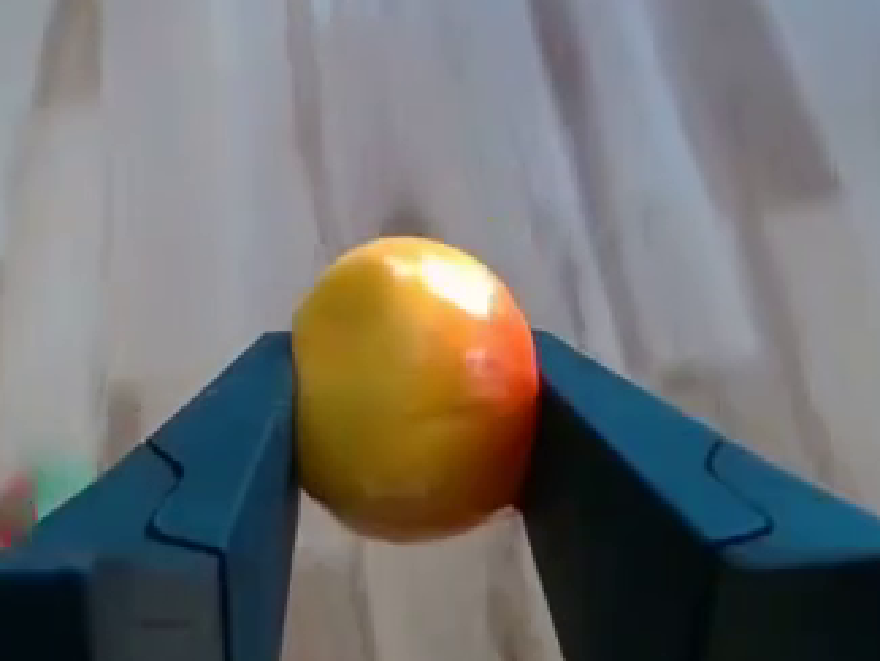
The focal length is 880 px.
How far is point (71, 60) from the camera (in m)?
0.379
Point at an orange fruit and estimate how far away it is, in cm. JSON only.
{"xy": [412, 350], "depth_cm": 8.9}
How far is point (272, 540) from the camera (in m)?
0.077
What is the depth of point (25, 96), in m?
0.374
